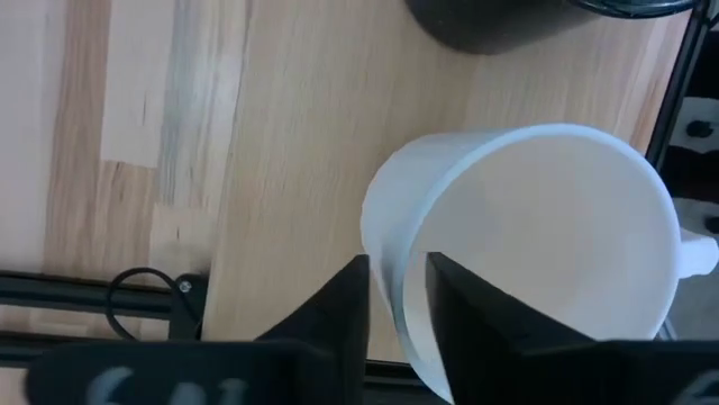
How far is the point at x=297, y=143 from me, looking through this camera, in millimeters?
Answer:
Roughly 176 mm
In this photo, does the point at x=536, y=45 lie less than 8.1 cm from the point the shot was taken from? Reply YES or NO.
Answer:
NO
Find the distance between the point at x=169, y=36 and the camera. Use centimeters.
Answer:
Roughly 28.9 cm
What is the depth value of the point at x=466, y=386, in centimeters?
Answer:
Roughly 7.6 cm
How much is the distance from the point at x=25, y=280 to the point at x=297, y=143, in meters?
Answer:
Roughly 0.291 m
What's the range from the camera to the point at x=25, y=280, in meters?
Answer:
Roughly 0.298 m
